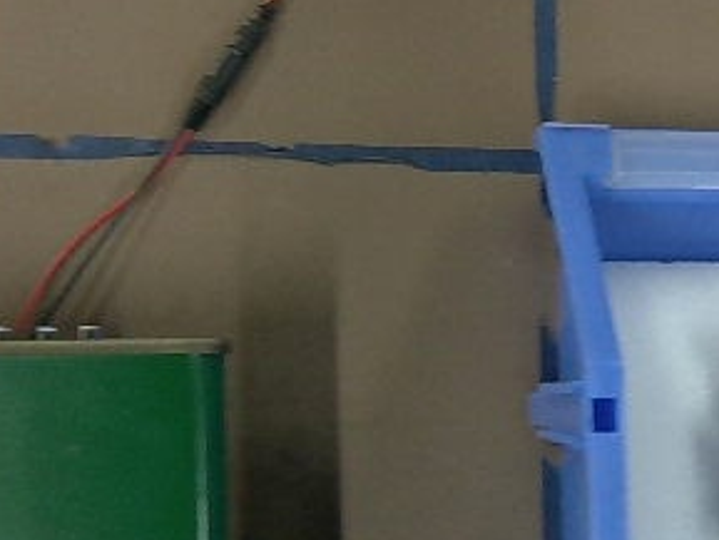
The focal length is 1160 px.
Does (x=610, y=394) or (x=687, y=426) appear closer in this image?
(x=610, y=394)

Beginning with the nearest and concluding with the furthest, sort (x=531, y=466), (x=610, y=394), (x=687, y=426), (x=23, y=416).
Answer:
(x=610, y=394)
(x=23, y=416)
(x=687, y=426)
(x=531, y=466)

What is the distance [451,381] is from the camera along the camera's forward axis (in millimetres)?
479

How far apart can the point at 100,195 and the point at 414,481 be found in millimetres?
171

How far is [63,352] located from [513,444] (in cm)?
17.9

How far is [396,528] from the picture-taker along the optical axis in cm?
47.3

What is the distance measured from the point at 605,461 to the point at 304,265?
0.186 meters

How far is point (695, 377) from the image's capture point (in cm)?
44.7

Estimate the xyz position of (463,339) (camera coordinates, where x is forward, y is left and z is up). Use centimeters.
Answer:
(48.0, -4.3, -2.9)

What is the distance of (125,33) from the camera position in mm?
496

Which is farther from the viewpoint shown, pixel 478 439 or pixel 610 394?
pixel 478 439

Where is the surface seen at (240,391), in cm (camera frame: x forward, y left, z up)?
(47.9, 4.8, -4.9)

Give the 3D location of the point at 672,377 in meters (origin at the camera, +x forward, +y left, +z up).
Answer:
(0.447, -0.124, -0.042)

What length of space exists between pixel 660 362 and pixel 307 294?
14.7 cm

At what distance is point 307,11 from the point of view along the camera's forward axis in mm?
495

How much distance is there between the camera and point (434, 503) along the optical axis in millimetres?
473

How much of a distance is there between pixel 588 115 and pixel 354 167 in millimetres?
102

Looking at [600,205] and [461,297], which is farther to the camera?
[461,297]

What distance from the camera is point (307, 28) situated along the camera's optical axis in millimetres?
495

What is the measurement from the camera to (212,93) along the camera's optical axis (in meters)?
0.486

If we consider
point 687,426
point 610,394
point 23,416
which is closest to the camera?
point 610,394

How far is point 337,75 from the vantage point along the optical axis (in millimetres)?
493

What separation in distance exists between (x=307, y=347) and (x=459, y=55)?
13.8 cm
